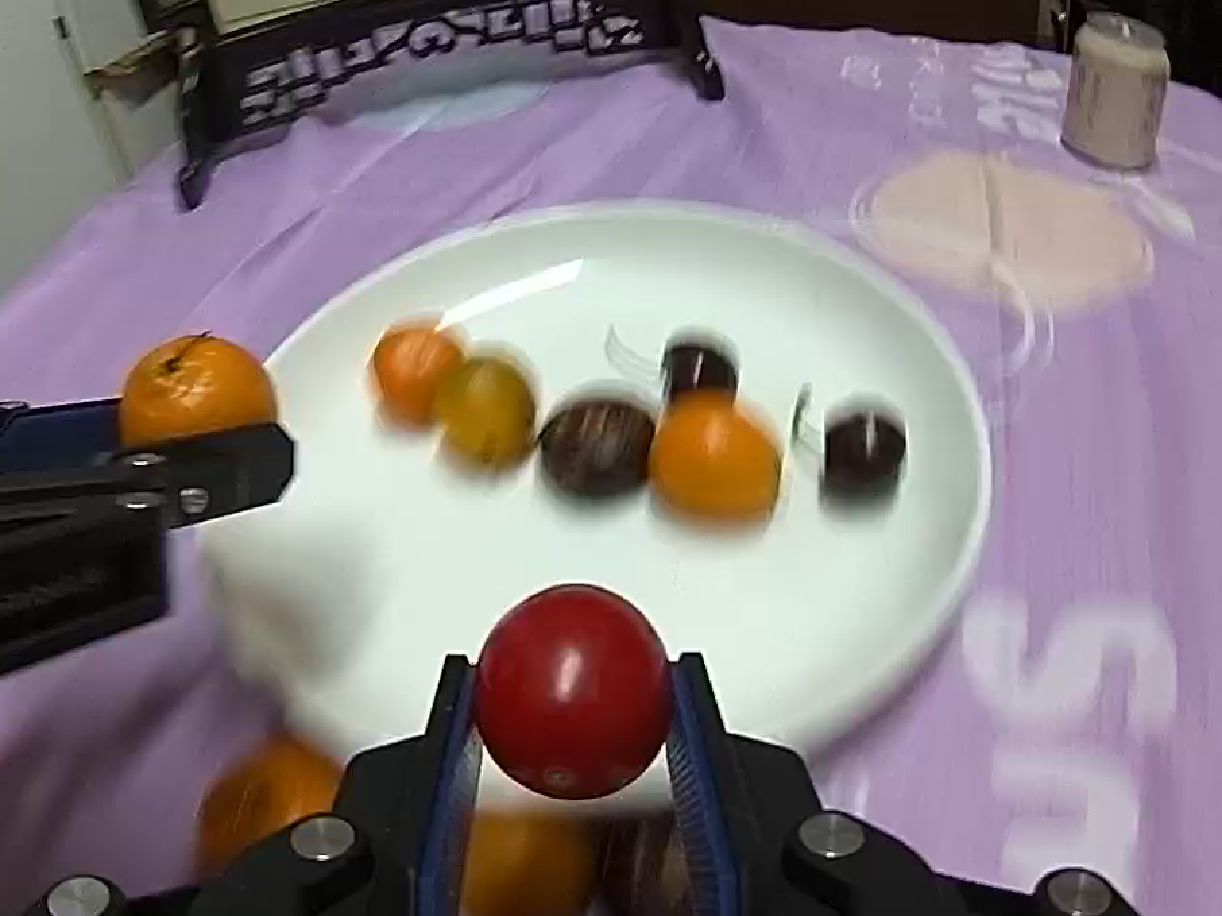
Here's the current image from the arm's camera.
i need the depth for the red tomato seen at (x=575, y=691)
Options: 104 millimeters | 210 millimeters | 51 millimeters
104 millimeters
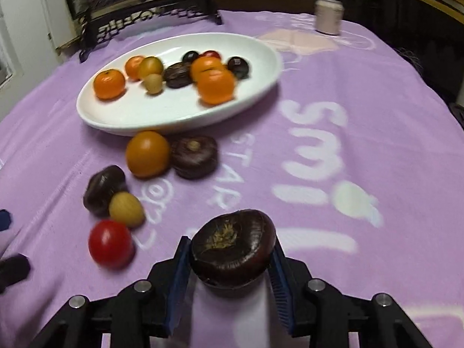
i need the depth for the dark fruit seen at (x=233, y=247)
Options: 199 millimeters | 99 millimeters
99 millimeters
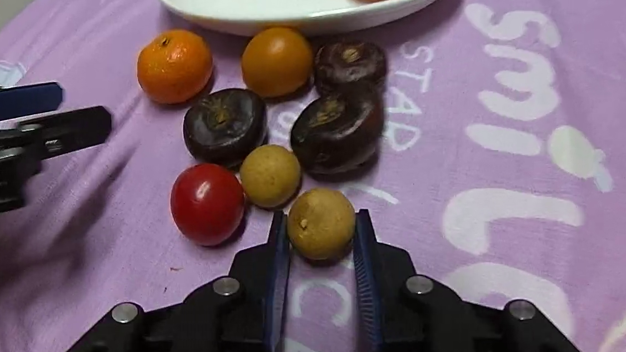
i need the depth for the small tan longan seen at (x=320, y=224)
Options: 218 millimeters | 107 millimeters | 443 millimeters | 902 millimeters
107 millimeters
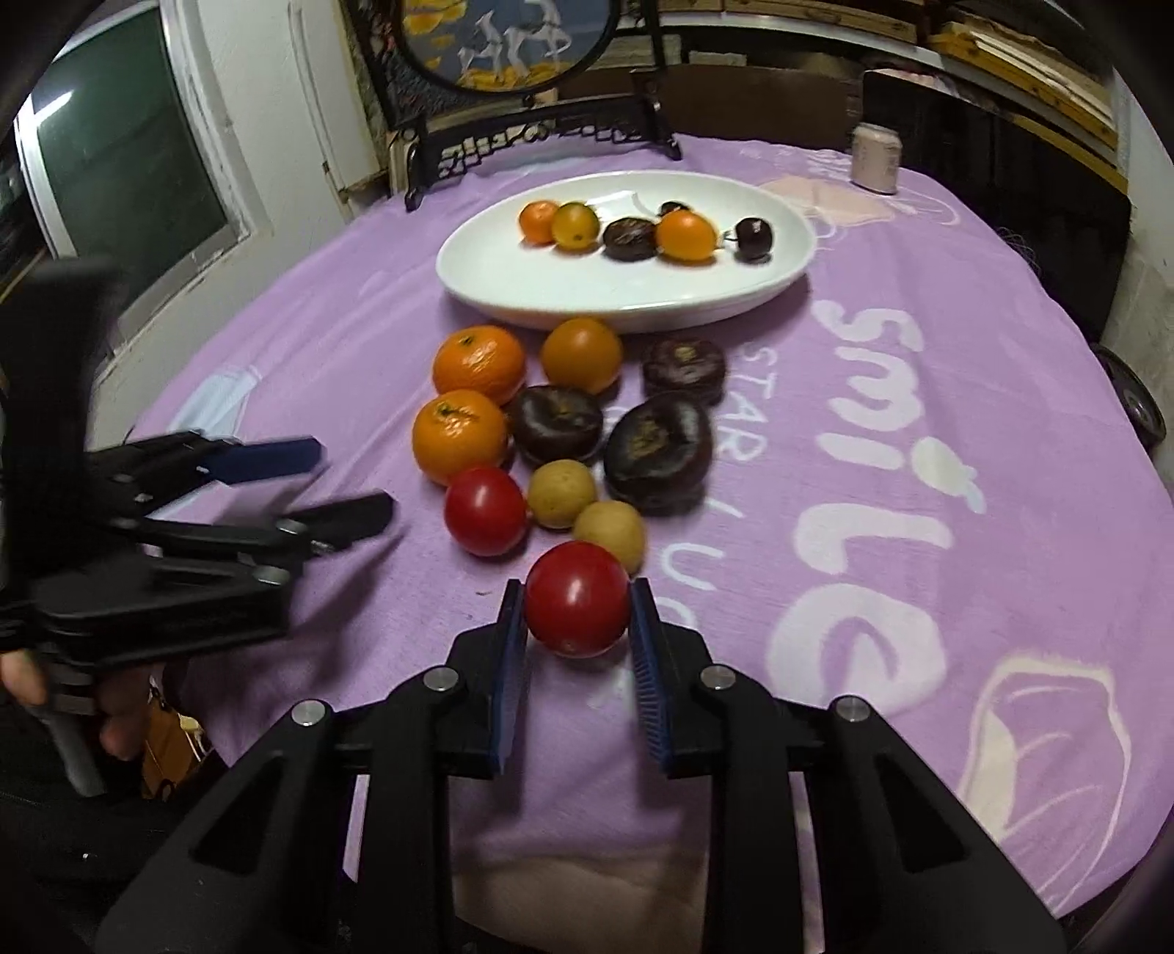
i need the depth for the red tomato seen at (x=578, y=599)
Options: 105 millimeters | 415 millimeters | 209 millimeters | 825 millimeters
105 millimeters
